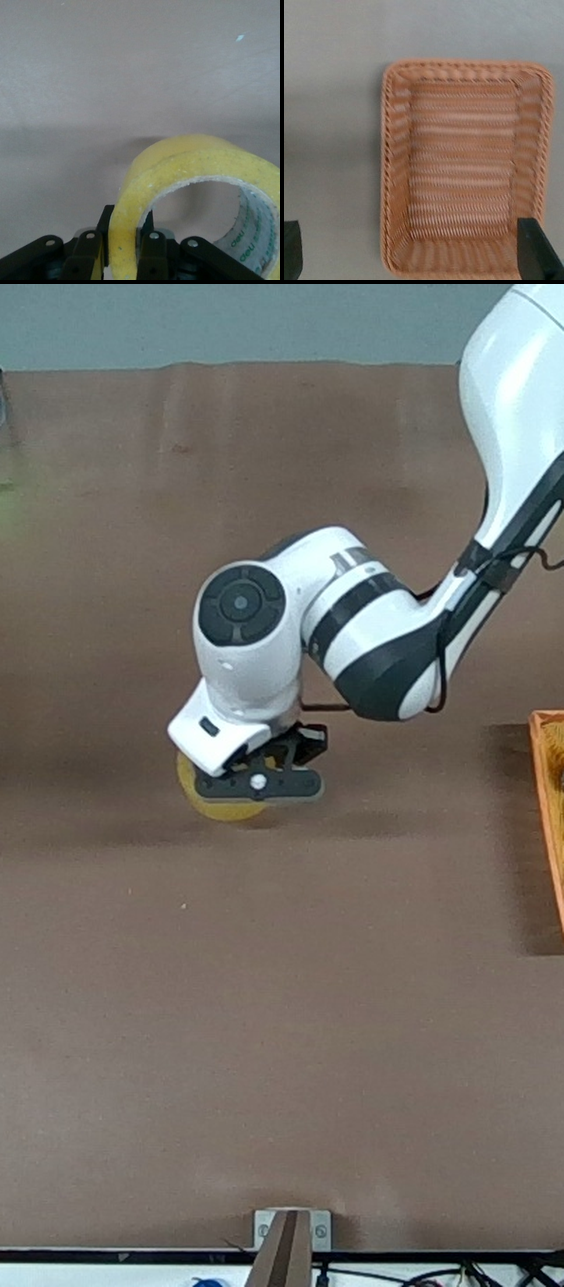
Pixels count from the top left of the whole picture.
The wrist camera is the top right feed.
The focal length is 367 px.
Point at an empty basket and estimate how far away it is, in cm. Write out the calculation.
Pixel: (403, 167)
Opposite edges: (463, 279), (468, 60)
Size in the image = sqrt((468 - 463)^2 + (279 - 60)^2) = 219 px
Physical size: about 33.8 cm
Distance from the camera = focal length * physical size / size in the image = 367 * 33.8 / 219 = 56.6 cm
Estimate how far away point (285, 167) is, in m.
0.604
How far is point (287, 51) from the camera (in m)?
0.579
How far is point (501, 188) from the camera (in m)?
0.604
